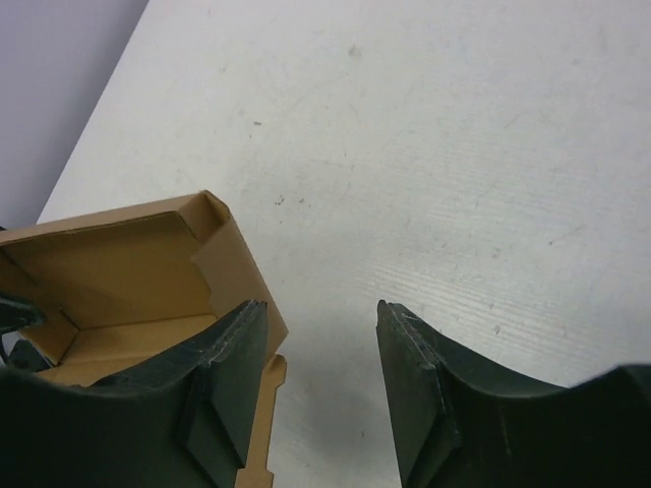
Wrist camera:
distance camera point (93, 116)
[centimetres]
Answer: 66.1 centimetres.
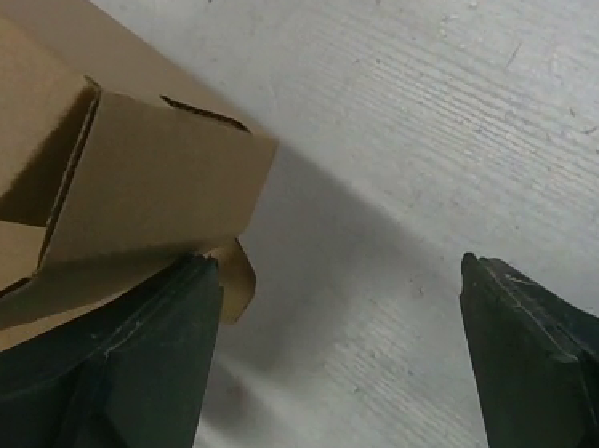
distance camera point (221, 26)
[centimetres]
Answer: 25.5 centimetres.
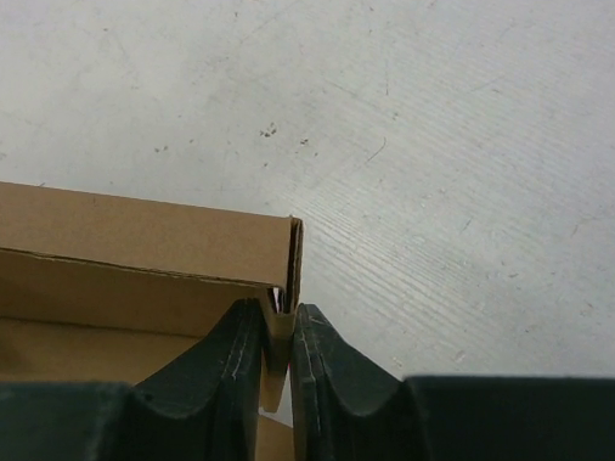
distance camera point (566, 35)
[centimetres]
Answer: 28.5 centimetres.
